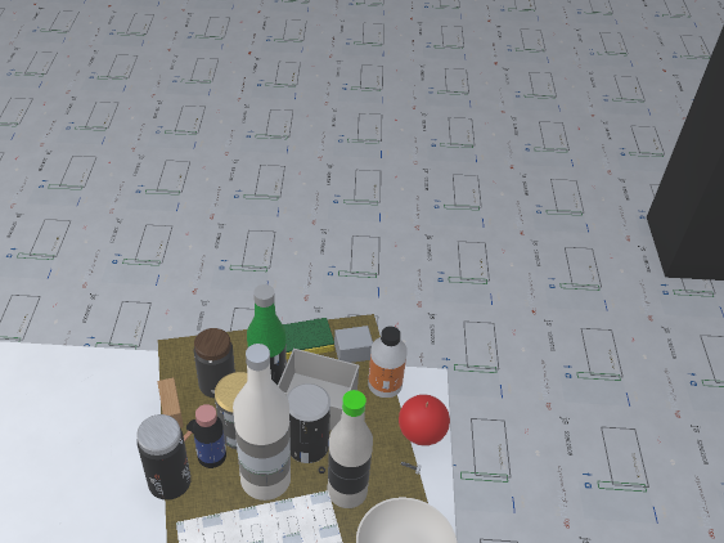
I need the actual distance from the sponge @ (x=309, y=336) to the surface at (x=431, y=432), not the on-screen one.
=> The actual distance between the sponge @ (x=309, y=336) and the surface at (x=431, y=432) is close to 0.28 m.
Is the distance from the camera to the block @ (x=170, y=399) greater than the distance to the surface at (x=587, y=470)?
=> No
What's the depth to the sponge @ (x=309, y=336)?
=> The distance between the lens and the sponge @ (x=309, y=336) is 1.41 m.
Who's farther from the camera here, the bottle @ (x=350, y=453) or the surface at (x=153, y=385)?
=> Of the bottle @ (x=350, y=453) and the surface at (x=153, y=385), the camera is farther from the surface at (x=153, y=385).
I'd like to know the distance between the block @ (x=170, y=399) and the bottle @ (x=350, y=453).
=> The vector from the block @ (x=170, y=399) to the bottle @ (x=350, y=453) has a length of 0.33 m.
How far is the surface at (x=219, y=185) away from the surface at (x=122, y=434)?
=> The vector from the surface at (x=219, y=185) to the surface at (x=122, y=434) has a length of 1.68 m.
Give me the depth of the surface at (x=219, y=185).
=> The camera is separated from the surface at (x=219, y=185) by 2.86 m.
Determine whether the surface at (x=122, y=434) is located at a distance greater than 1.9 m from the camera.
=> No
